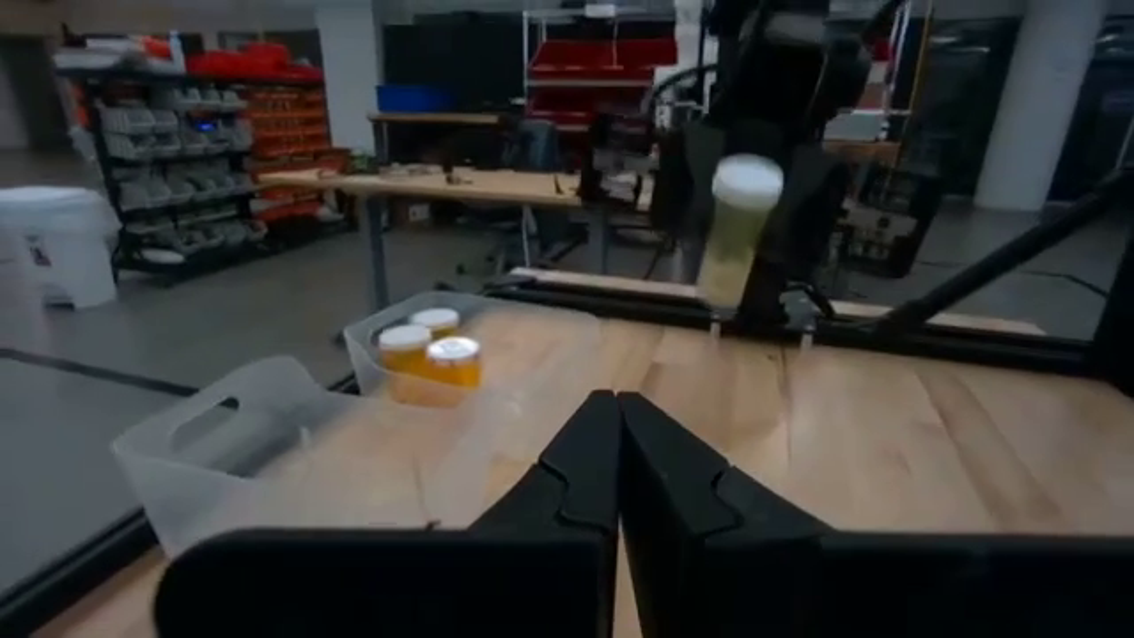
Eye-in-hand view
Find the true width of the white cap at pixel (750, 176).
2.7 centimetres
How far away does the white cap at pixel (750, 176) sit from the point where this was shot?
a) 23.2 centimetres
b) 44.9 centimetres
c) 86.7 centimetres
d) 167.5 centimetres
a
